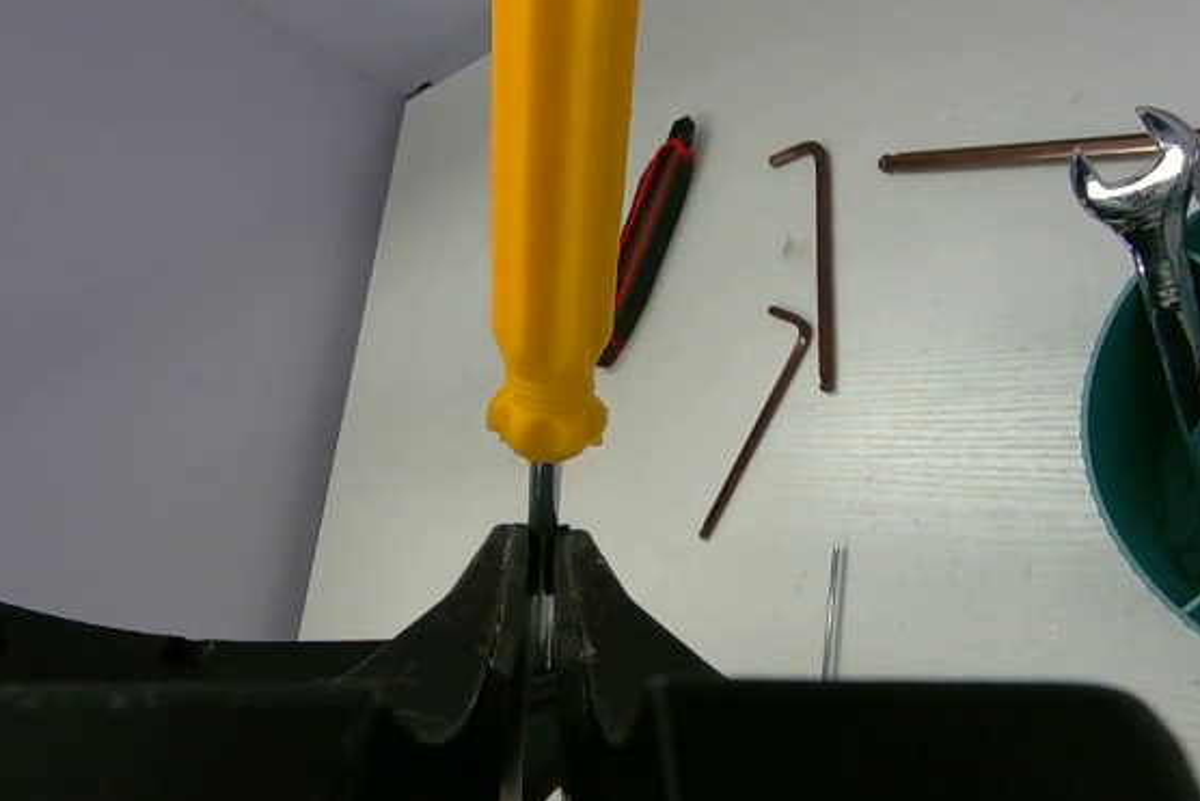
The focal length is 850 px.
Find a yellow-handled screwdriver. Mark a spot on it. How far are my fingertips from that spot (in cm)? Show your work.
Where the fingertips would meet: pixel (541, 547), depth ≈ 14.9 cm
Yellow-handled screwdriver: pixel (564, 1), depth ≈ 10.3 cm
Ahead = object depth - fingertip depth = 10.3 - 14.9 = -4.6 cm
Right of the fingertips ≈ 0.3 cm
Down from the fingertips ≈ -7.3 cm
Total distance = sqrt(ahead^2 + right^2 + down^2) = sqrt((-4.6)^2 + 0.3^2 + (-7.3)^2) = 8.6 cm
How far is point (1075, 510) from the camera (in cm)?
32.0
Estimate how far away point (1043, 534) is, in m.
0.326
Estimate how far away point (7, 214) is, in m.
0.657
